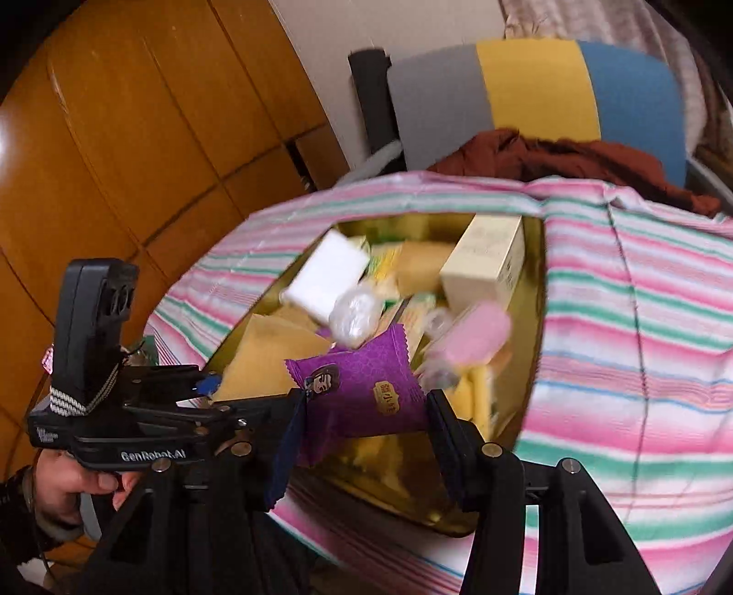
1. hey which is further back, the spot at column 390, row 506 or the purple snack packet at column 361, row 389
The spot at column 390, row 506
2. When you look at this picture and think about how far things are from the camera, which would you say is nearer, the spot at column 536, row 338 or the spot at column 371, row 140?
The spot at column 536, row 338
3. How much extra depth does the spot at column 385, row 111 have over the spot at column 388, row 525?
77.7 centimetres
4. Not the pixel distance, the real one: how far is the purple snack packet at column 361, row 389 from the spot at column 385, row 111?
120.5 centimetres
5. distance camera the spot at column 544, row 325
20.3 centimetres
